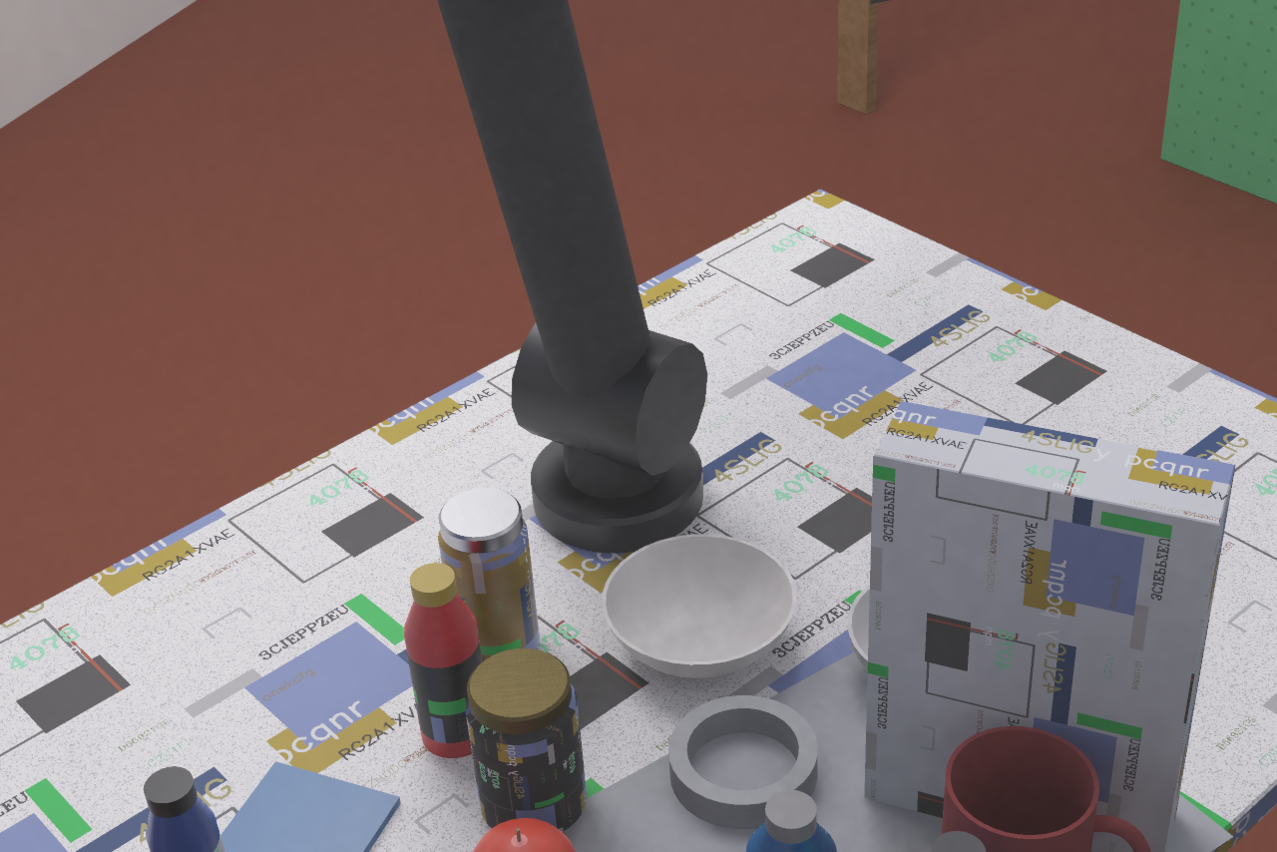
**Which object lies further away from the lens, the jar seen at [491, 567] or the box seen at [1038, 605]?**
The jar.

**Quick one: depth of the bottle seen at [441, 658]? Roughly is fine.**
About 1.3 m.

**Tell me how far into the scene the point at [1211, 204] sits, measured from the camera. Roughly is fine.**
About 3.7 m.

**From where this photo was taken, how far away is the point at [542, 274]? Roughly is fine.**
About 1.3 m.

